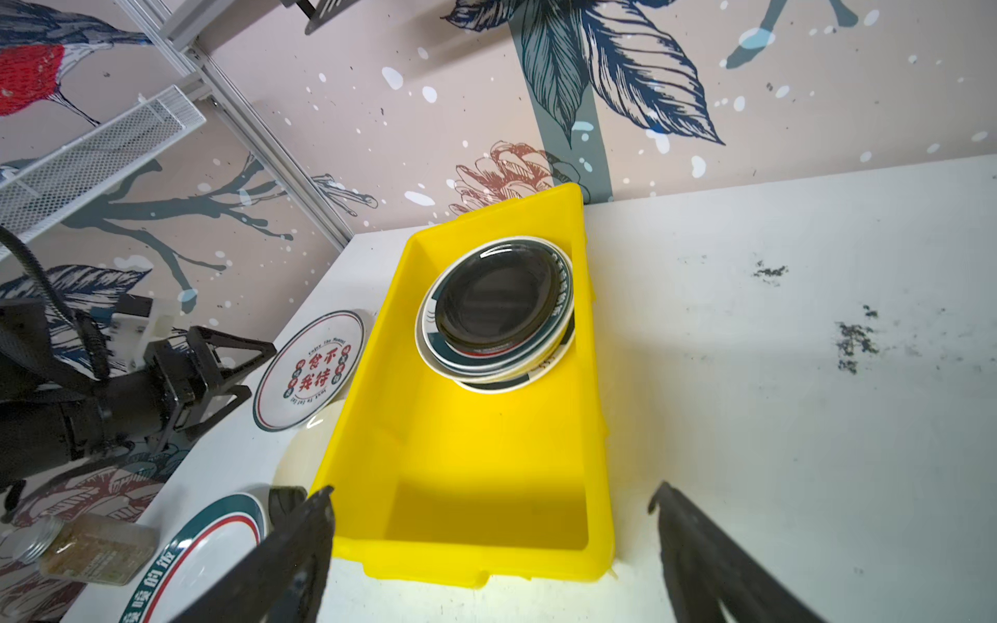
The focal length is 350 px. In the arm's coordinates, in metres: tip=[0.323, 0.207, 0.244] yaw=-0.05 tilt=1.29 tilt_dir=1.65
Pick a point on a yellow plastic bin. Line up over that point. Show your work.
Yellow plastic bin: at (484, 459)
Spot straight below the gripper: (625, 615)
Error right in the picture ~ -0.107 m
Error up in the picture ~ 0.118 m
Picture right, in the arm's axes = (cos(yaw), sin(yaw)) = (cos(-0.05), sin(-0.05)) = (0.999, -0.050)
Picture up, in the arm's axes = (-sin(yaw), cos(yaw)) = (0.050, 0.999)
Move = error right * picture right + error up * picture up = -0.107 * (0.999, -0.050) + 0.118 * (0.050, 0.999) = (-0.101, 0.123) m
Goal = tip + move = (0.323, 0.207) + (-0.101, 0.123) = (0.222, 0.330) m
Distance to move = sqrt((-0.101)**2 + 0.123**2) = 0.159 m
Lined up already (within 0.02 m)? 0.159 >= 0.02, so no
